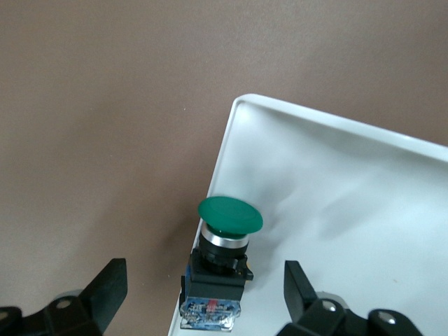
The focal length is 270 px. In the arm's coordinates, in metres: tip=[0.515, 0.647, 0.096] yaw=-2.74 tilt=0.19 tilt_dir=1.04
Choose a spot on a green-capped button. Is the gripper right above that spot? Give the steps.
Green-capped button: pixel (229, 215)
Going straight down, the gripper lands at: (215, 247)
Gap right in the image ≈ 0.008 m
Gap up in the image ≈ 0.019 m
Image right, in the arm's axes = (cos(yaw), sin(yaw)) = (cos(-2.74), sin(-2.74)) = (-0.920, -0.391)
Image up, in the arm's axes = (-sin(yaw), cos(yaw)) = (0.391, -0.920)
Move = gap right × image right + gap up × image up = 0.008 × (-0.920, -0.391) + 0.019 × (0.391, -0.920) = (0.000, -0.021) m
Goal = tip + move = (0.515, 0.647) + (0.000, -0.021) = (0.515, 0.626) m
Length of the move = √(0.000² + (-0.021)²) = 0.021 m
Lined up (within 0.02 m)? 0.021 ≥ 0.02, so no
